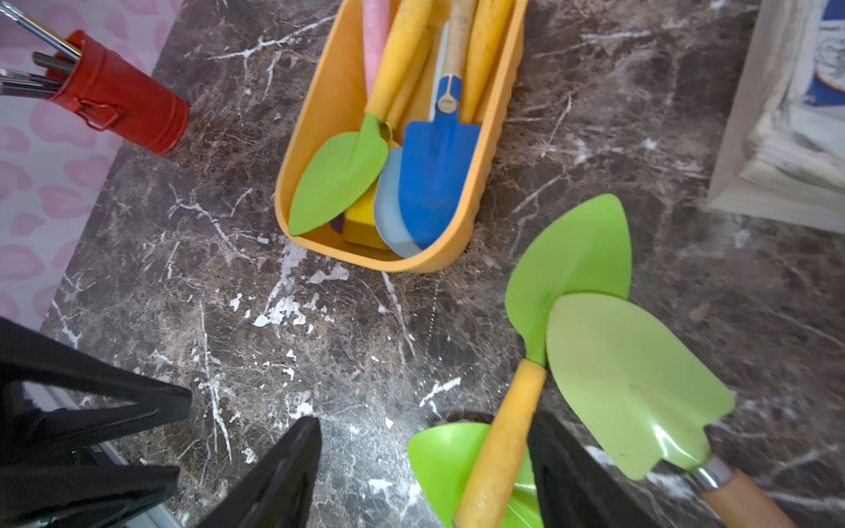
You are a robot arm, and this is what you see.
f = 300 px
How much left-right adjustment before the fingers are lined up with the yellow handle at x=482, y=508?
Right 3.5 centimeters.
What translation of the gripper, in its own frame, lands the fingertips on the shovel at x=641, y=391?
Right 13.0 centimeters, down 5.2 centimeters, forward 6.3 centimeters.
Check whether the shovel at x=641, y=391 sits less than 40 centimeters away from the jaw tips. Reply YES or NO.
YES.
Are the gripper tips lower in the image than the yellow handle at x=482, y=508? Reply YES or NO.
NO.
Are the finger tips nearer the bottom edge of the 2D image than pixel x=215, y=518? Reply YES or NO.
NO.
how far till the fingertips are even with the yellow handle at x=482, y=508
About 2.8 centimeters.
